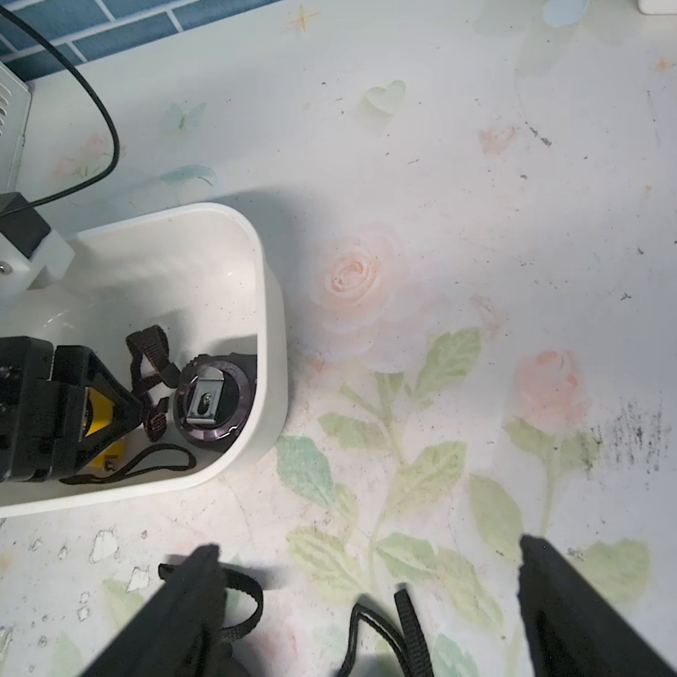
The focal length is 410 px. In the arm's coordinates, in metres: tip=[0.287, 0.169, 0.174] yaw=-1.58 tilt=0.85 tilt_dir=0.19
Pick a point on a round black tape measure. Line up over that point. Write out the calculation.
Round black tape measure: at (215, 403)
Spot straight below the gripper: (424, 518)
Offset right in the picture ≈ -0.122 m
Offset up in the picture ≈ 0.061 m
Picture right, in the arm's axes = (cos(yaw), sin(yaw)) = (cos(-1.58), sin(-1.58)) = (-0.009, -1.000)
Picture up, in the arm's axes = (-sin(yaw), cos(yaw)) = (1.000, -0.009)
Move = offset right × picture right + offset up × picture up = -0.122 × (-0.009, -1.000) + 0.061 × (1.000, -0.009) = (0.062, 0.121) m
Goal = tip + move = (0.287, 0.169) + (0.062, 0.121) = (0.349, 0.290) m
Length of the move = √(0.062² + 0.121²) = 0.136 m
Lined up to begin with (within 0.02 m)? 0.136 ≥ 0.02, so no
